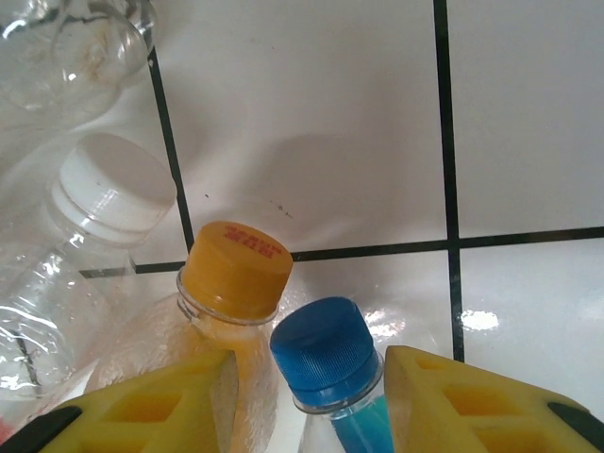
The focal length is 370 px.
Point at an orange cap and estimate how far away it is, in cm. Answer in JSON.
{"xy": [236, 269], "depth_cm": 10.1}
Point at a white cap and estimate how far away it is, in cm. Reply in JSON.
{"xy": [111, 193], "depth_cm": 10.2}
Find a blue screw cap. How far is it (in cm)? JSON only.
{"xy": [326, 357], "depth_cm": 10.6}
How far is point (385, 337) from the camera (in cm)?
14.5
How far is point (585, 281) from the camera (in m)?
0.127
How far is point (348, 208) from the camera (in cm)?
13.5
